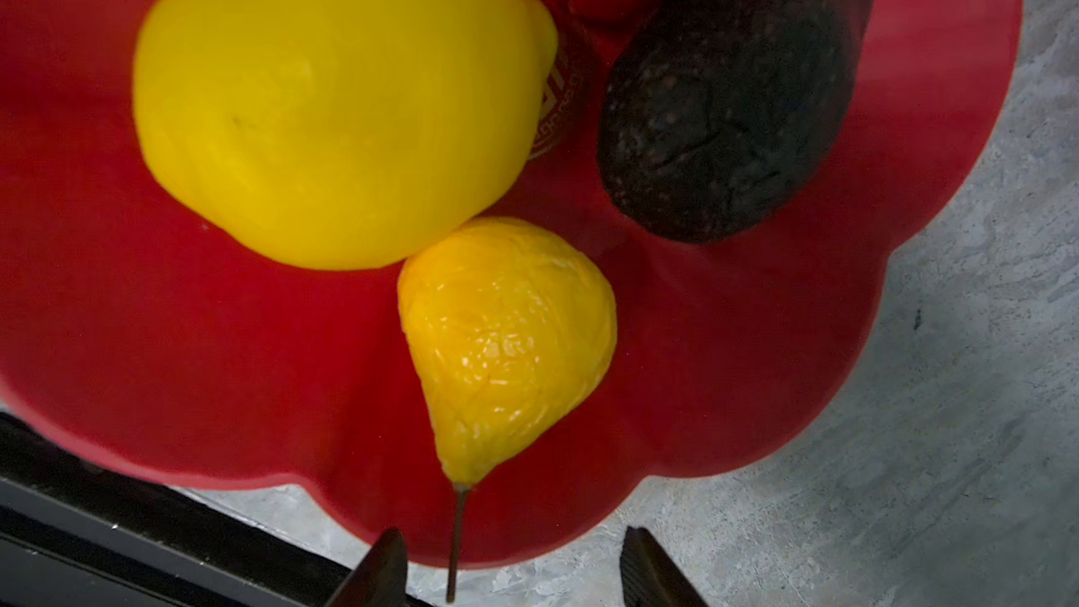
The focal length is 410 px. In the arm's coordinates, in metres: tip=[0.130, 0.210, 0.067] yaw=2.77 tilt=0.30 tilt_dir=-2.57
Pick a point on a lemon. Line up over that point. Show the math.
Lemon: pixel (339, 83)
Where the gripper would land: (496, 498)
Offset right in the picture ≈ -0.029 m
Offset up in the picture ≈ 0.090 m
Picture right, in the arm's axes = (cos(yaw), sin(yaw)) = (cos(2.77), sin(2.77)) = (-0.932, 0.363)
Picture up, in the arm's axes = (-sin(yaw), cos(yaw)) = (-0.363, -0.932)
Move = offset right × picture right + offset up × picture up = -0.029 × (-0.932, 0.363) + 0.090 × (-0.363, -0.932) = (-0.006, -0.094) m
Goal = tip + move = (0.130, 0.210) + (-0.006, -0.094) = (0.124, 0.116) m
Length of the move = √((-0.006)² + (-0.094)²) = 0.094 m
Lined up to begin with (within 0.02 m)? 0.094 ≥ 0.02, so no
